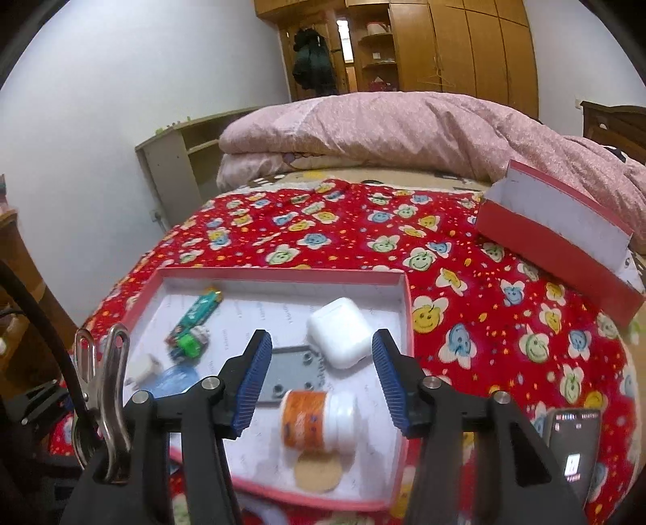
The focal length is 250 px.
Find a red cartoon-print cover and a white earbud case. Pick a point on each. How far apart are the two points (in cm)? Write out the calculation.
Red cartoon-print cover: at (504, 315), depth ≈ 18.3 cm
White earbud case: at (339, 331), depth ≈ 18.0 cm
Difference across the image ≈ 15.5 cm
Depth difference = 18.3 - 18.0 = 0.3 cm
Total distance = √(difference across the image² + depth difference²) = √(15.5² + 0.3²) = 15.5 cm
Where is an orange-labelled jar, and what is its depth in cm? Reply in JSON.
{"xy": [318, 420], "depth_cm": 11.8}
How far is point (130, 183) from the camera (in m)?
1.048
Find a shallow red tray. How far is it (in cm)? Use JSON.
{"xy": [407, 306], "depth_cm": 18.0}
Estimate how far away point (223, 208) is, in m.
0.496
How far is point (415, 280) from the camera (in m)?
0.233
